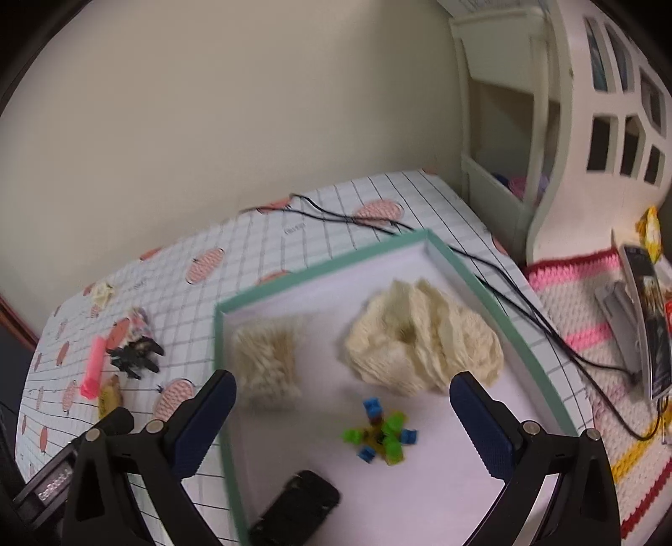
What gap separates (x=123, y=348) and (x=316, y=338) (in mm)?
258

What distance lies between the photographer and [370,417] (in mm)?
139

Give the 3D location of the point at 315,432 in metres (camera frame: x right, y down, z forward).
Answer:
(-0.019, 0.101, 0.172)

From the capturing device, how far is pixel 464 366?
13.9 cm

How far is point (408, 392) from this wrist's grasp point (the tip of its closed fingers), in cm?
6.1

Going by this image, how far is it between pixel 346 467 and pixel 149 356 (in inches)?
10.59

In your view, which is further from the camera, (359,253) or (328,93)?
(328,93)

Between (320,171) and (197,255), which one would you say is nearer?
(197,255)

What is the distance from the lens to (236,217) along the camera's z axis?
0.414 metres

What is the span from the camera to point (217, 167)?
0.391 m

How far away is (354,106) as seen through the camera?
1.134 ft

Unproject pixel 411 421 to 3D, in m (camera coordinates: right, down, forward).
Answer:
(0.050, 0.089, 0.163)

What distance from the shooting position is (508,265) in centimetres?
23.3

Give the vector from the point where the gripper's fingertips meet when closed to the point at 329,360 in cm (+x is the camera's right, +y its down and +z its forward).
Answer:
(-1.0, 1.6, 7.9)

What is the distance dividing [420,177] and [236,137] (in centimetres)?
32.1

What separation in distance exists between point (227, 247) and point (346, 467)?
1.097ft

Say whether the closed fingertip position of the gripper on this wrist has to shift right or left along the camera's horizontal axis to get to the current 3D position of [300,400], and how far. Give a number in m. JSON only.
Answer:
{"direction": "left", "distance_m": 0.033}

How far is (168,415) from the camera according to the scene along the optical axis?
0.657ft

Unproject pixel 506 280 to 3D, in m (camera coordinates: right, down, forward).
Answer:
(0.167, -0.016, 0.222)

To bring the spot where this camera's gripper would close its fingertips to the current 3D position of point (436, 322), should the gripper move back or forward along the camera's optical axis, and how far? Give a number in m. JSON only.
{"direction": "forward", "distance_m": 0.028}

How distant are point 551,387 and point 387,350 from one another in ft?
0.408

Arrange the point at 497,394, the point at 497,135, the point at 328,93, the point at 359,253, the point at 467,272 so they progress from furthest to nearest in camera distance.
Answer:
the point at 497,135 > the point at 328,93 > the point at 359,253 > the point at 467,272 > the point at 497,394

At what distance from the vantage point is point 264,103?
0.322 meters

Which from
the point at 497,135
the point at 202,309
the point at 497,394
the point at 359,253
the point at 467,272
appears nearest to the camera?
the point at 497,394

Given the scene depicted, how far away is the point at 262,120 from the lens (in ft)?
1.132

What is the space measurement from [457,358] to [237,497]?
17.5 cm

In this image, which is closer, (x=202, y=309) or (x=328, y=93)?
(x=202, y=309)
